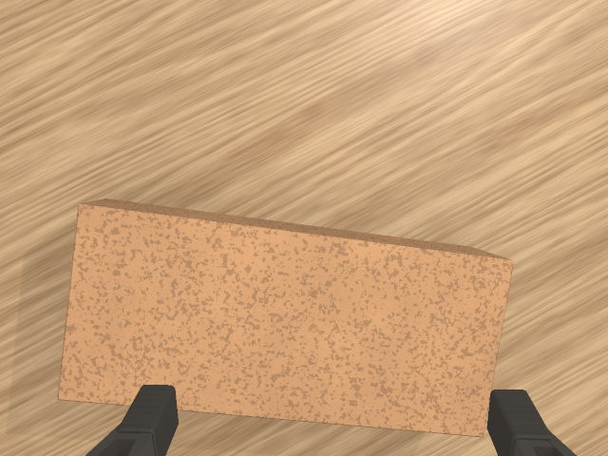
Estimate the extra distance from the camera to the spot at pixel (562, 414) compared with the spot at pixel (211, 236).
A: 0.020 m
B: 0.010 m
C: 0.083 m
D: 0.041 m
C
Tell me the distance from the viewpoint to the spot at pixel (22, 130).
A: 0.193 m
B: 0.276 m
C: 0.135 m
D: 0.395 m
B
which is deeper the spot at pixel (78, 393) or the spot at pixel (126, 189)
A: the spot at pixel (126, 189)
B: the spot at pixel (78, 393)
A
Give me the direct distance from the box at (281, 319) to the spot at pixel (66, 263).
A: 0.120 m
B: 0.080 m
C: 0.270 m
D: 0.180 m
A
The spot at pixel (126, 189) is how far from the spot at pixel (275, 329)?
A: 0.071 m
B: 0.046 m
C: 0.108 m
C
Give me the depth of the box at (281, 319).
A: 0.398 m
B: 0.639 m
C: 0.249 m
C
